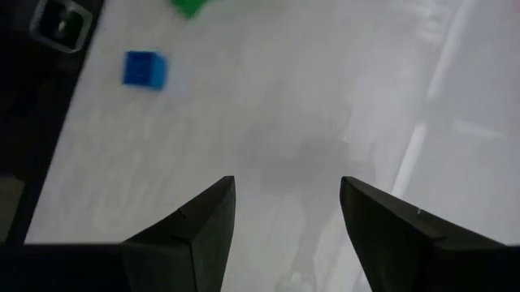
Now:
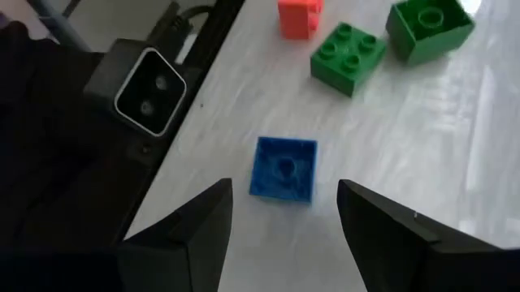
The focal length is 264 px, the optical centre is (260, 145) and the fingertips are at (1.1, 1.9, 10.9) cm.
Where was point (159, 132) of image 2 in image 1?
[73, 48]
